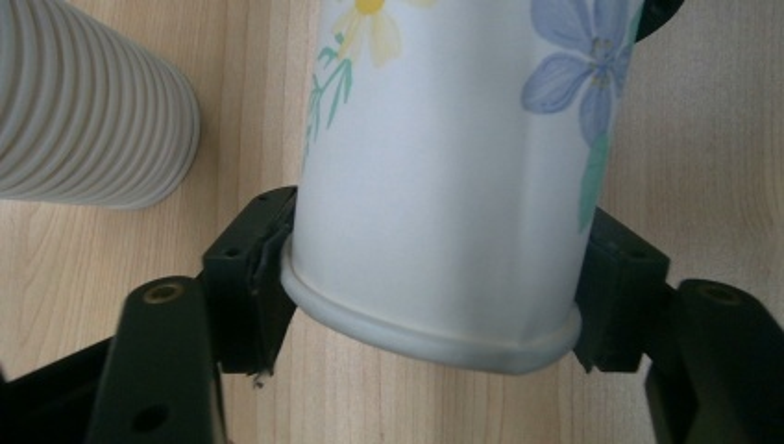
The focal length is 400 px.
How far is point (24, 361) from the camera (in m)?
0.192
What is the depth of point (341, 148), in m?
0.061
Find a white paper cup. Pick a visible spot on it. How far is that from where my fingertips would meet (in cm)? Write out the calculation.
Where the fingertips would meet: pixel (427, 229), depth: about 11.2 cm
White paper cup: pixel (98, 117), depth: about 13.2 cm
Ahead = object depth - fingertip depth = 13.2 - 11.2 = 2.0 cm
Right of the fingertips: about -10.7 cm
Down from the fingertips: about -3.7 cm
Distance = sqrt(ahead^2 + right^2 + down^2) = sqrt(2.0^2 + (-10.7)^2 + (-3.7)^2) = 11.5 cm
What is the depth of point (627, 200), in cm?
14.3
